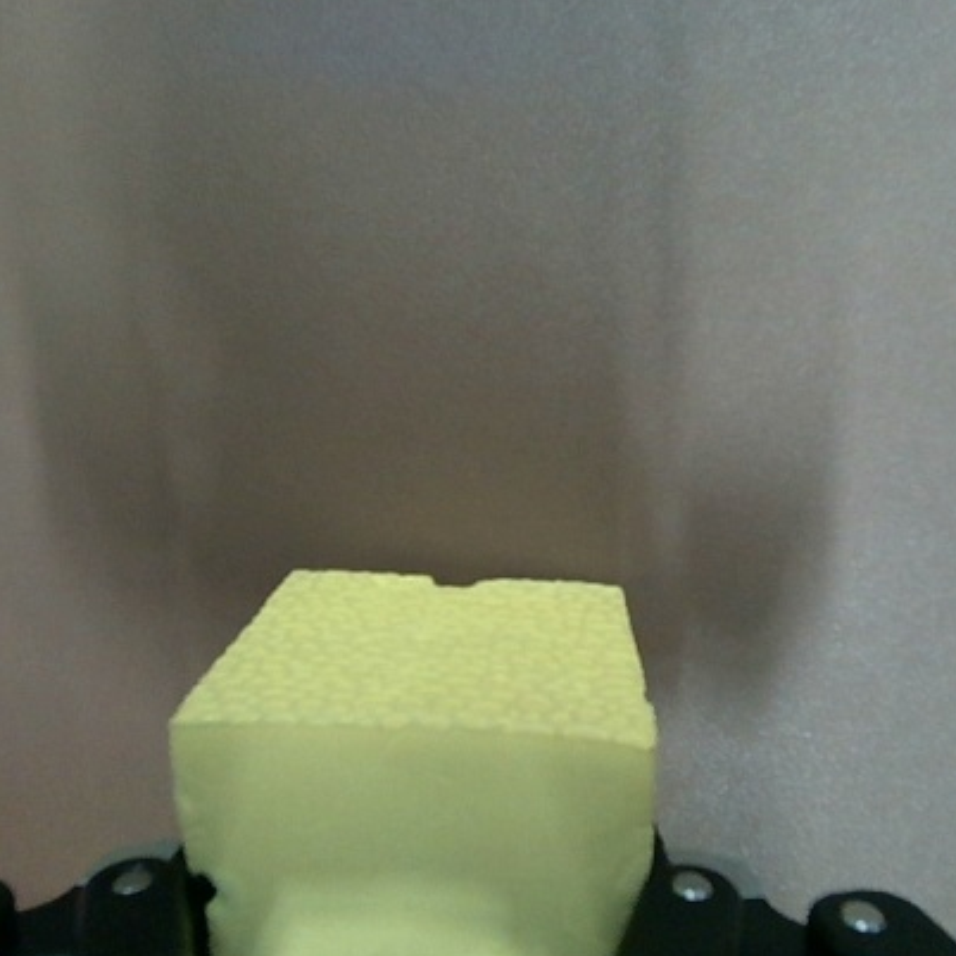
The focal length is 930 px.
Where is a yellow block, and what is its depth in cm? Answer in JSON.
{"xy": [414, 759], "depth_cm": 11.0}
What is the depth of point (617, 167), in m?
0.152
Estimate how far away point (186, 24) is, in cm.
15.8
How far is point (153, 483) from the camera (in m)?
0.175
